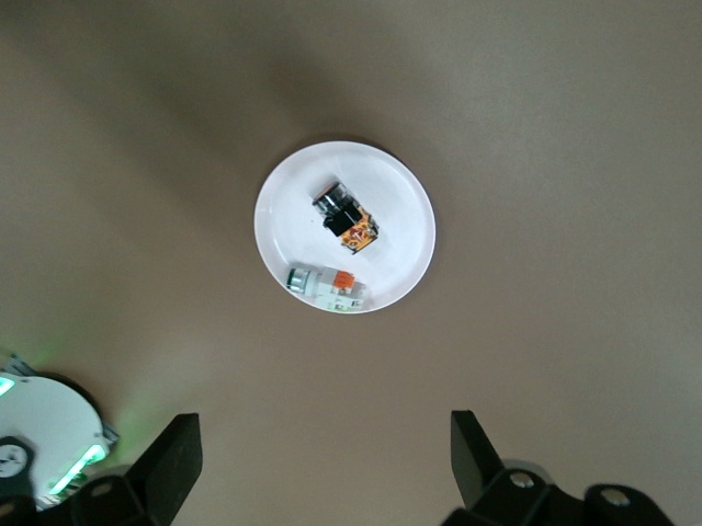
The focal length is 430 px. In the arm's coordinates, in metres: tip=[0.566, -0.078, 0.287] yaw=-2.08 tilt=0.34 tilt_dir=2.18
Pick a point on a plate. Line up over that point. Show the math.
Plate: at (293, 238)
Going straight down, the gripper lands at: (383, 208)
Offset right in the picture ≈ -0.095 m
Offset up in the picture ≈ -0.036 m
Picture right, in the arm's axes = (cos(yaw), sin(yaw)) = (cos(-2.08), sin(-2.08)) = (-0.487, -0.873)
Picture up, in the arm's axes = (-sin(yaw), cos(yaw)) = (0.873, -0.487)
Move = offset right × picture right + offset up × picture up = -0.095 × (-0.487, -0.873) + (-0.036) × (0.873, -0.487) = (0.015, 0.100) m
Target = tip + move = (0.566, -0.078) + (0.015, 0.100) = (0.581, 0.022) m
Length of the move = √(0.015² + 0.100²) = 0.101 m
Lined up before moving (within 0.02 m)? 0.101 ≥ 0.02, so no
